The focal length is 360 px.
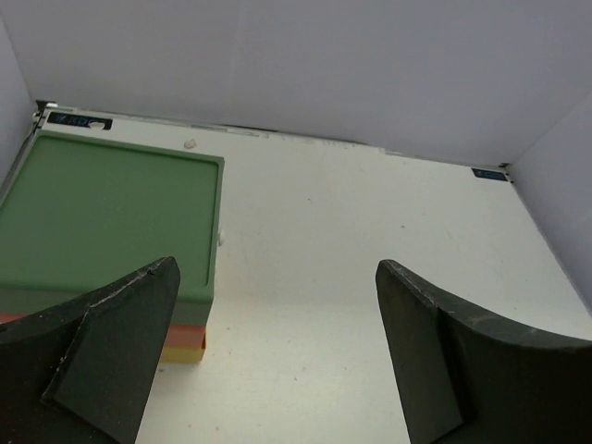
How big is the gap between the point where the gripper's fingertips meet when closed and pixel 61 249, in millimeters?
263

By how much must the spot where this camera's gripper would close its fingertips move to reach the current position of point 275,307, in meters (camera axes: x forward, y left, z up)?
(0.431, 0.017, -0.114)

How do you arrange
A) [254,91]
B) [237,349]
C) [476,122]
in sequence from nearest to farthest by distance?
1. [237,349]
2. [254,91]
3. [476,122]

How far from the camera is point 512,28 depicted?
699 mm

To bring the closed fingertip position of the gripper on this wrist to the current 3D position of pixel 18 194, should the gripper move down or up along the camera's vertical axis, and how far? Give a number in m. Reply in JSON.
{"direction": "up", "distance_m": 0.046}

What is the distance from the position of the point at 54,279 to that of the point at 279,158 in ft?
1.780

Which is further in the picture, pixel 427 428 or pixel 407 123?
pixel 407 123

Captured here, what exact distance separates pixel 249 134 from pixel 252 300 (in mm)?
402

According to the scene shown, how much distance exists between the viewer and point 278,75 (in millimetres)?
736

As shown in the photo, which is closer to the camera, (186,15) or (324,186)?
(186,15)

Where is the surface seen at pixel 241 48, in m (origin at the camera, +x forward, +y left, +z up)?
(0.680, 0.089, 0.333)

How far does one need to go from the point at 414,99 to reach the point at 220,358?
26.82 inches

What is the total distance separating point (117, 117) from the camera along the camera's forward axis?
0.730 metres

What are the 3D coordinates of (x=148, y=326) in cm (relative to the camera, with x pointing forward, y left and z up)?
(12.1, 4.7, -3.4)

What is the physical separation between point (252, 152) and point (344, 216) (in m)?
0.237

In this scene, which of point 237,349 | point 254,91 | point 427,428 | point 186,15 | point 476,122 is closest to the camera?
point 427,428

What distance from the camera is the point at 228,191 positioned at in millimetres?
690

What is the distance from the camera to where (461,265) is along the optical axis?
0.738m

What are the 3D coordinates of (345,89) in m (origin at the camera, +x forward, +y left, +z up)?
(0.777, -0.121, 0.293)

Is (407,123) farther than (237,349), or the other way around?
(407,123)

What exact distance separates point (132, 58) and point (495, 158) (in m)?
0.937

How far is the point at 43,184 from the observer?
35.3 centimetres

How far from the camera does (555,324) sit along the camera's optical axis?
2.338 ft

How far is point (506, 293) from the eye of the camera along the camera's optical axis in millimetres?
726

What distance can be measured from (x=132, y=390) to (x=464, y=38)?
0.828 metres

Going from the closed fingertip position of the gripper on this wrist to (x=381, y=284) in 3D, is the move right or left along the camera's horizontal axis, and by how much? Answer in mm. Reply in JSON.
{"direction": "right", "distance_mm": 42}

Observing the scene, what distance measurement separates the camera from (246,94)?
2.514ft
